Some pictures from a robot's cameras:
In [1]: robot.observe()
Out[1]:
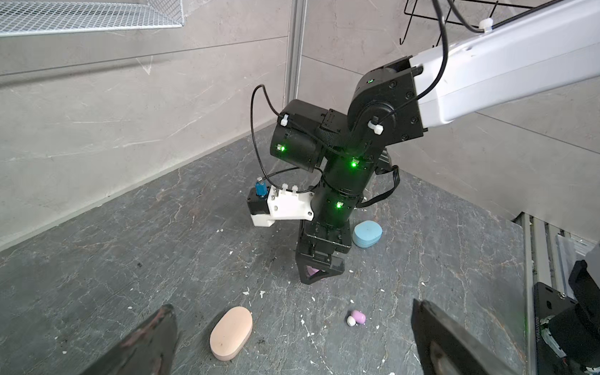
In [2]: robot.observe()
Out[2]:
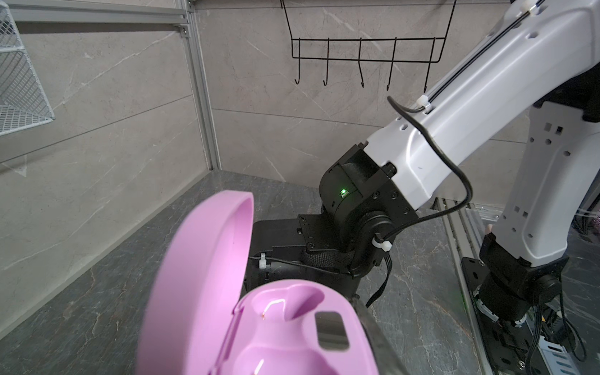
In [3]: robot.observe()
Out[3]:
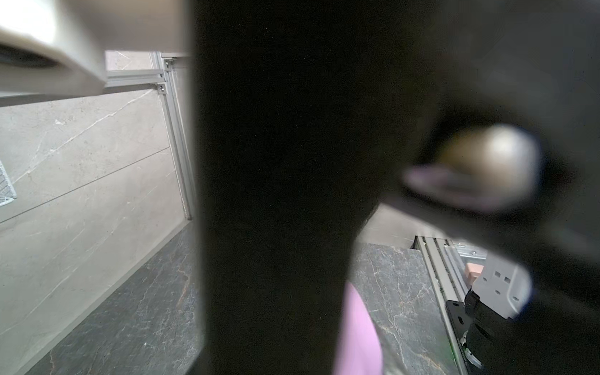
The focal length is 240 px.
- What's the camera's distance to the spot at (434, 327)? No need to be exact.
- 473 mm
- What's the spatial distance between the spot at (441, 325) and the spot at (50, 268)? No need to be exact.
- 759 mm
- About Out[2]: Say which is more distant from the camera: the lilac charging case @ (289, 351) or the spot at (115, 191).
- the spot at (115, 191)
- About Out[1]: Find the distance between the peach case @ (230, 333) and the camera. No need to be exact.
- 310 mm
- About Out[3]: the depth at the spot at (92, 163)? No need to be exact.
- 515 mm
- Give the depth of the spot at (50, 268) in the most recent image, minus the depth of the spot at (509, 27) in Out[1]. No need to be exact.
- 278 mm
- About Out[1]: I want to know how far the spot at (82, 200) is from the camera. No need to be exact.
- 467 mm
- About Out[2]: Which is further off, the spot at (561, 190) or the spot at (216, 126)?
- the spot at (216, 126)
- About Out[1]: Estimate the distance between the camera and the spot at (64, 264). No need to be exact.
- 373 mm
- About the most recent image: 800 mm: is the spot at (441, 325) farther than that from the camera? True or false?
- false
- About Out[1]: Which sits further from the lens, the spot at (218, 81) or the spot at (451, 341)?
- the spot at (218, 81)
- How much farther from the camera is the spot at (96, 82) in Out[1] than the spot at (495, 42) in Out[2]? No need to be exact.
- 219 mm
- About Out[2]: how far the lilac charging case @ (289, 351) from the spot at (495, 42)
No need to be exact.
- 247 mm
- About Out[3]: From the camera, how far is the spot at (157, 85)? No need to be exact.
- 653 mm
